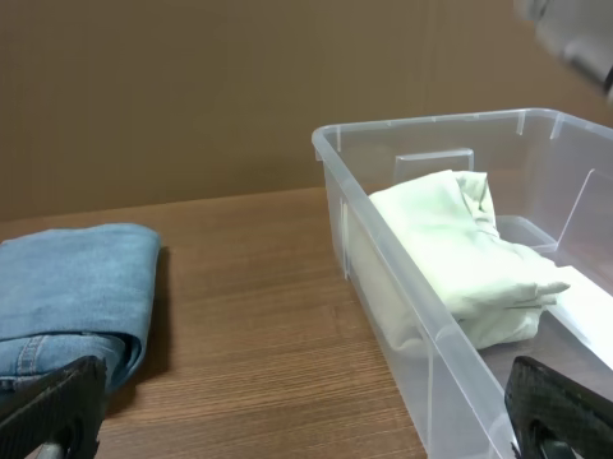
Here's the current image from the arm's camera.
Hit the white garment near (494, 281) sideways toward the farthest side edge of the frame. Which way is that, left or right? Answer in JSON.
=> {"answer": "left"}
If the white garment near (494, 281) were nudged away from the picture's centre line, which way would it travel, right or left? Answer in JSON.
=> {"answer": "right"}
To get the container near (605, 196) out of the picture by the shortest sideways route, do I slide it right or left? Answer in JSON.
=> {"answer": "right"}
